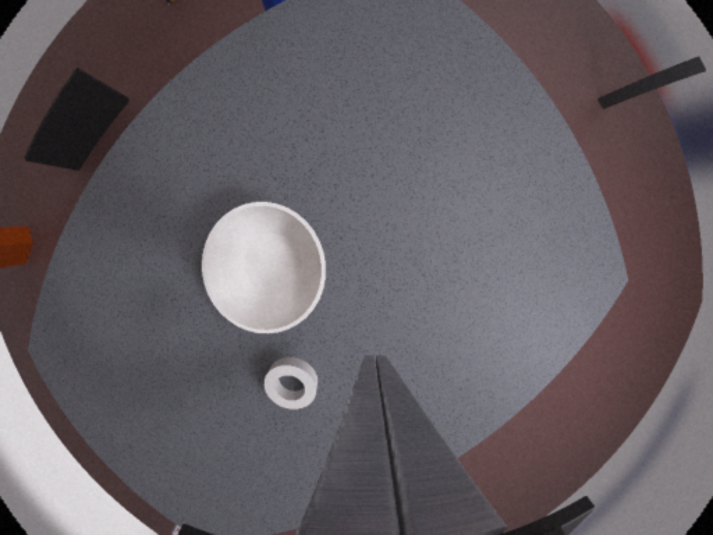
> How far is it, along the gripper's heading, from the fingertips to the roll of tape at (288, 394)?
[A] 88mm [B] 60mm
[A]
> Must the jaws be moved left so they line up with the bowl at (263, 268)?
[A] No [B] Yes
[B]
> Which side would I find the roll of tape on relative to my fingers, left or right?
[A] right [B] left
[B]
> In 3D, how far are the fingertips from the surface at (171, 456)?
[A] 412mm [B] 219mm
[A]
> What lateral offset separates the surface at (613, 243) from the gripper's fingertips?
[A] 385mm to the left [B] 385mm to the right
[B]
